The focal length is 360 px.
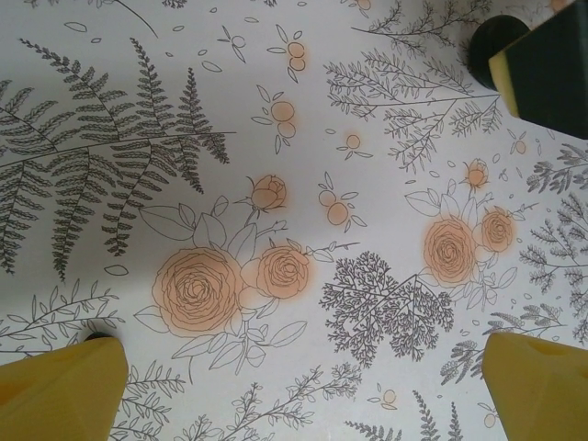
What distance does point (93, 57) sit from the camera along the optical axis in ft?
0.523

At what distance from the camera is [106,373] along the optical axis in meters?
0.085

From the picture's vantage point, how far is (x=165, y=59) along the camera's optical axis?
0.171 metres

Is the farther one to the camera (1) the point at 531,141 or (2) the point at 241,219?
(1) the point at 531,141

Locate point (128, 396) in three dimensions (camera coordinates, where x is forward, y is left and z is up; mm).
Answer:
(150, 71, -74)

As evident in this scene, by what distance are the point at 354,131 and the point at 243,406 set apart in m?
0.153

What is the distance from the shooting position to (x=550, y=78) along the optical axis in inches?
6.19

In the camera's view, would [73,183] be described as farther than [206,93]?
No

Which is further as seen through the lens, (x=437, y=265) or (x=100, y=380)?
(x=437, y=265)

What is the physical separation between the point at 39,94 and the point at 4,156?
0.099ft

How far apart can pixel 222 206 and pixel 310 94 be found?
7.9 cm

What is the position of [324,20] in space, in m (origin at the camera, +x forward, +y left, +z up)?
(0.203, -0.016, 0.115)

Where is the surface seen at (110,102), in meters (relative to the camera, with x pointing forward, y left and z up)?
(0.160, 0.084, 0.053)

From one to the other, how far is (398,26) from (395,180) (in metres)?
0.099

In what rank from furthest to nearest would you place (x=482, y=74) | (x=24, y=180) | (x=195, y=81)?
(x=482, y=74) → (x=195, y=81) → (x=24, y=180)

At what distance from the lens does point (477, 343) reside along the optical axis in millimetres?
216

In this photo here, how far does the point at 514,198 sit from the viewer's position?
0.239 metres

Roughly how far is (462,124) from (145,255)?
205mm

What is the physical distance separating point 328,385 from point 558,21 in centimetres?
19.0

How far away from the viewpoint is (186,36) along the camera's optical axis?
0.575ft

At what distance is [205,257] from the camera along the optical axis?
0.167 meters

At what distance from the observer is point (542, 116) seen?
0.171 meters

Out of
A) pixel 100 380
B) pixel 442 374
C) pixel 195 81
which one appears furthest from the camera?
pixel 442 374
